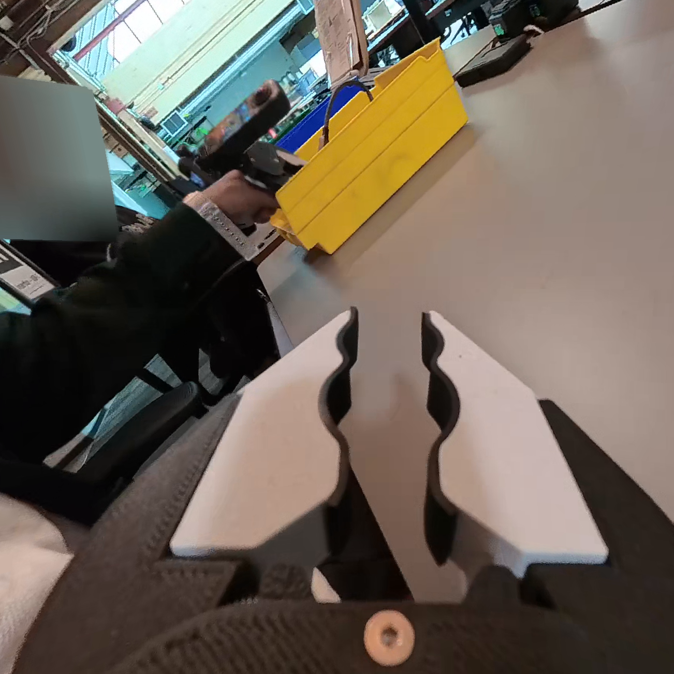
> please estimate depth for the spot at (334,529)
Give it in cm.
7.3 cm
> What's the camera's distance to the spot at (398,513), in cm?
20.3 cm
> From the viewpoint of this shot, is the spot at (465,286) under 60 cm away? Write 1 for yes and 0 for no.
1
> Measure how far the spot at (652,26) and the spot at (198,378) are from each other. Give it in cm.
131.1 cm
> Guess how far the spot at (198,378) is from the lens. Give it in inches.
54.2 in
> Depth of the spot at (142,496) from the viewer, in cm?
7.6 cm
